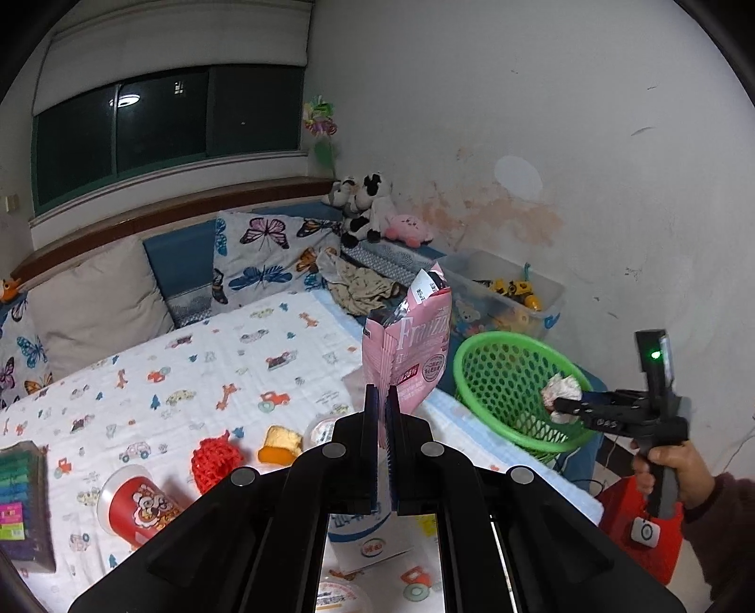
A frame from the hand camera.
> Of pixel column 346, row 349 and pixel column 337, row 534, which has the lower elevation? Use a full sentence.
Of pixel column 346, row 349 and pixel column 337, row 534, pixel column 346, row 349 is lower.
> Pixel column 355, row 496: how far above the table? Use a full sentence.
Measured up from the table, pixel column 355, row 496 is at 22.0 cm.
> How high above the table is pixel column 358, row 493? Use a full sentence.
Pixel column 358, row 493 is 22.0 cm above the table.
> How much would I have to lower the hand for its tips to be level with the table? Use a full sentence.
The tool tip's height over the table is 19.6 cm.
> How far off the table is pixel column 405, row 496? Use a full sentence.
Measured up from the table, pixel column 405, row 496 is at 22.1 cm.
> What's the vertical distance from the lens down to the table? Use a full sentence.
The camera is 29.5 cm above the table.
